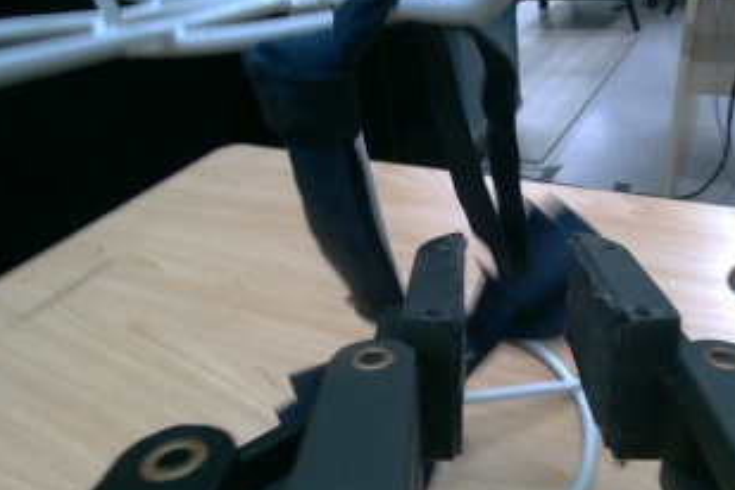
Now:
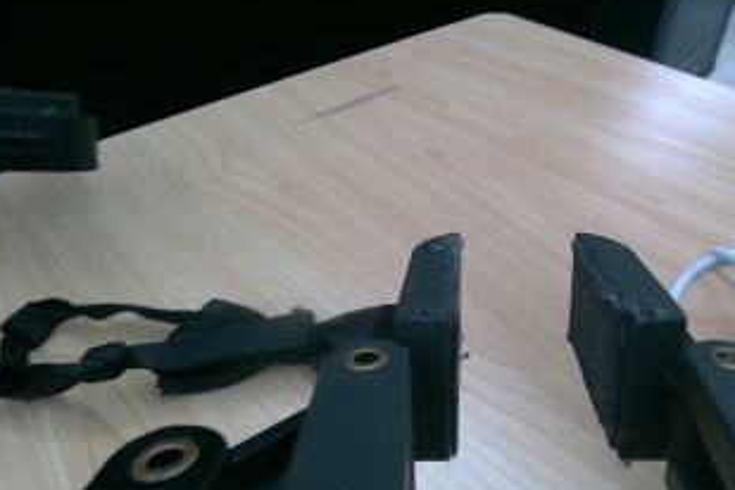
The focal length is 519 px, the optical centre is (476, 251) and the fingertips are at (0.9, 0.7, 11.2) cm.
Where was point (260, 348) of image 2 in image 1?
out of view
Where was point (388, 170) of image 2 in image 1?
[85, 361]
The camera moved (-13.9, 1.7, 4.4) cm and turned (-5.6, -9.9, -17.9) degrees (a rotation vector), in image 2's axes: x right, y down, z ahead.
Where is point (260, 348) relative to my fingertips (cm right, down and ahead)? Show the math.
Match in image 1: out of view, so can't triangulate
Depth ≈ 19.7 cm
Right of the camera = (x - centre x) · depth / focal length = (260 - 476) · 19.7 / 519 = -8.2 cm
Down from the camera = (y - centre y) · depth / focal length = (348 - 251) · 19.7 / 519 = 3.7 cm
From the fingertips = (right, down, depth) - fingertips = (-8.2, 3.7, 19.7) - (0.9, 0.7, 11.2) = (-9.1, 3.0, 8.5) cm
Between the fingers? no
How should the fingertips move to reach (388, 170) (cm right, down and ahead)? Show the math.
Match in image 1: (85, 361)
Lens distortion: small
Corrected for the turn = (85, 361) rotated by (5.6, 9.9, 17.9) degrees = (206, 203)
Parallax in x = 206 - 388 = -182 px
Pixels from centre = 206 - 476 = -270 px
Depth = (focal length · move right - pixels from centre · move ahead) / parallax = (519 · (-13.9) - (-270) · 4.4) / (-182) = (-7214.1 - (-1188)) / (-182) = -6026.1 / (-182) = 33.1 cm
Right of the camera = (x - centre x) · depth / focal length = (388 - 476) · 33.1 / 519 = -5.6 cm
Down from the camera = (y - centre y) · depth / focal length = (170 - 251) · 33.1 / 519 = -5.2 cm
From the fingertips = (right, down, depth) - fingertips = (-5.6, -5.2, 33.1) - (0.9, 0.7, 11.2) = (-6.5, -5.9, 21.9) cm
Between the fingers? no
